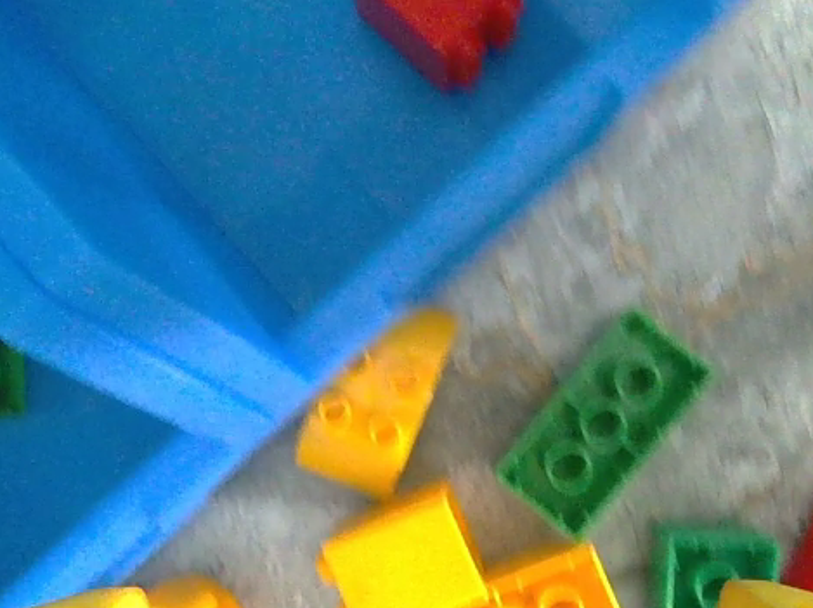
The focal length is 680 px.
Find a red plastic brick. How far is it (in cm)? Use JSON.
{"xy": [444, 7], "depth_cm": 18.3}
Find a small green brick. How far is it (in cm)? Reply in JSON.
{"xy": [695, 558], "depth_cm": 19.9}
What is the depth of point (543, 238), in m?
0.217
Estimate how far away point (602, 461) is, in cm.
20.0
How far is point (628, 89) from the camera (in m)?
0.159
